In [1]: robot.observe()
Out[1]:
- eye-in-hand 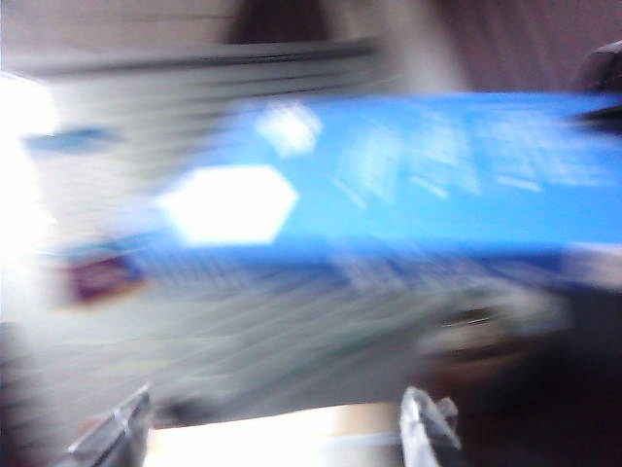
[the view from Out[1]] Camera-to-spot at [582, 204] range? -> 9.3 inches
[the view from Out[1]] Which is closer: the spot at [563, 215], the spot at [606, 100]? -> the spot at [563, 215]
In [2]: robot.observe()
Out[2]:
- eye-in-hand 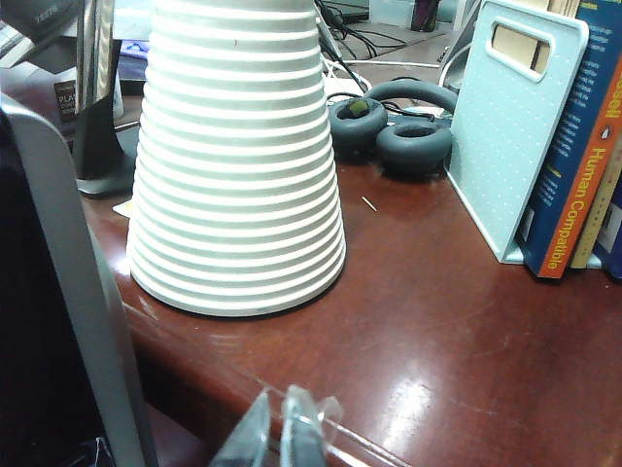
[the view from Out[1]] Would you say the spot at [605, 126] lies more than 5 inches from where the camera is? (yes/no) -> yes
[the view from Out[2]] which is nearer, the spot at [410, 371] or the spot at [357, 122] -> the spot at [410, 371]
